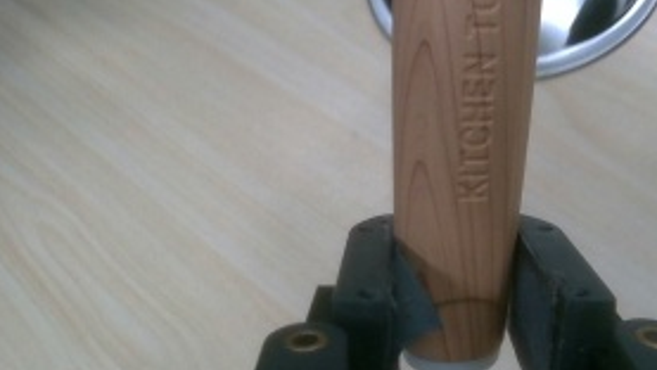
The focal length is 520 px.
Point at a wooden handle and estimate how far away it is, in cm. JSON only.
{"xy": [461, 117], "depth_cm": 7.8}
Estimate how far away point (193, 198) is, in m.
0.24
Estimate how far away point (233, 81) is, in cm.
26.7
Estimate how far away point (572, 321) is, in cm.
7.3
